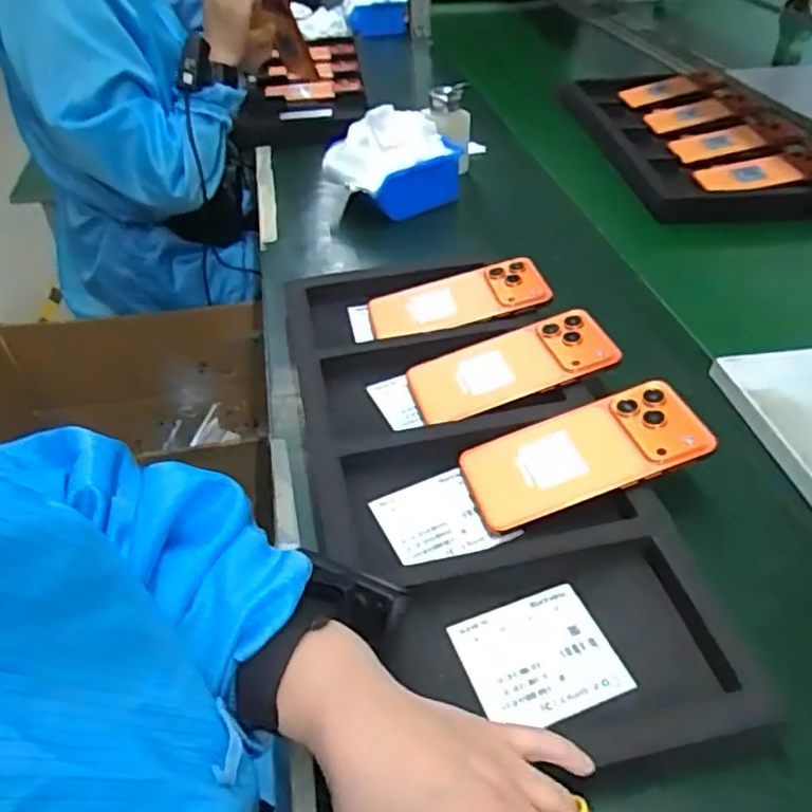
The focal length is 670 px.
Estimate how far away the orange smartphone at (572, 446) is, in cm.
47.1
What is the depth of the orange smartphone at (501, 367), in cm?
55.0
